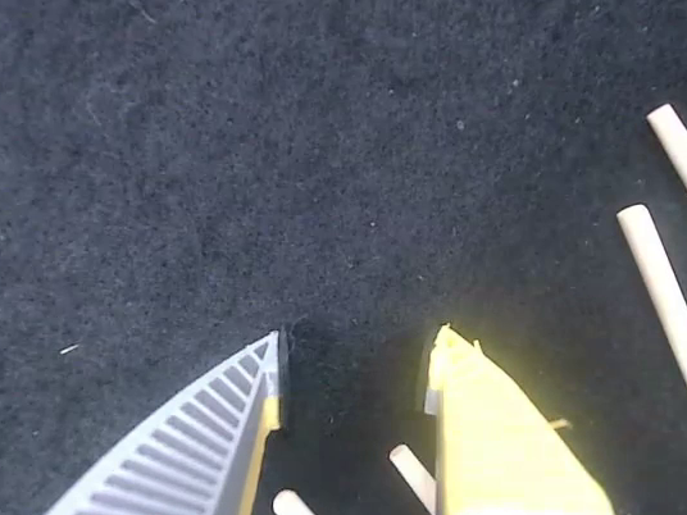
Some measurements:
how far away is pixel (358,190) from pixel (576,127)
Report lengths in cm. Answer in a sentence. A string stretched from pixel (576,127) to pixel (358,190) would measure 4.8 centimetres.
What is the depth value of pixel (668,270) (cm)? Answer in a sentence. Looking through the camera, pixel (668,270) is about 12.7 centimetres away.
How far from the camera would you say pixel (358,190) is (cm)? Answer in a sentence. The depth of pixel (358,190) is 12.2 centimetres.
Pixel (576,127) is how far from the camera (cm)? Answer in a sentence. Along the camera's viewing axis, pixel (576,127) is 12.4 centimetres out.
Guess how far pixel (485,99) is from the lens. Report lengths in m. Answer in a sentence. Pixel (485,99) is at a depth of 0.122 metres.
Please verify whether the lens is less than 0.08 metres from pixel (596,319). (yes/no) No.
